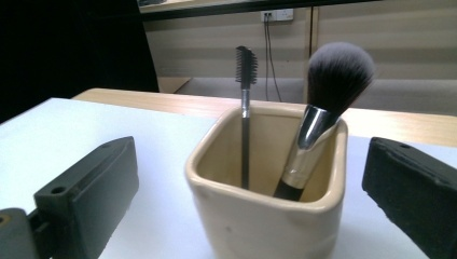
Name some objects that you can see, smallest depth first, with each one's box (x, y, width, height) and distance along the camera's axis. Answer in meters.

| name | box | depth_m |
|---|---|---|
| beige ceramic cup | [185, 106, 162, 153] | 0.118 |
| black makeup brush | [274, 42, 101, 159] | 0.124 |
| black makeup brush | [236, 46, 22, 143] | 0.165 |
| white power outlet | [261, 9, 32, 13] | 1.232 |

